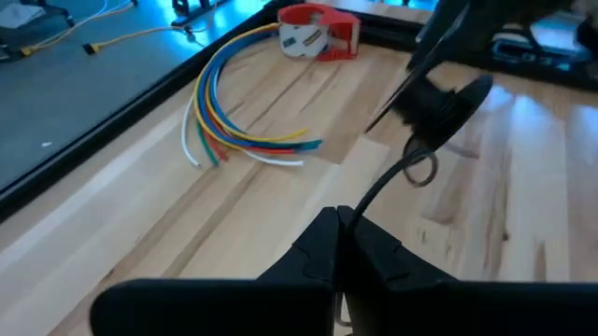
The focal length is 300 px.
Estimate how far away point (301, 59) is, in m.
0.500
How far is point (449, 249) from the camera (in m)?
0.272
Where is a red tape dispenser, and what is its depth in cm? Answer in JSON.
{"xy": [319, 29], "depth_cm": 46.5}
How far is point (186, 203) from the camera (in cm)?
31.5
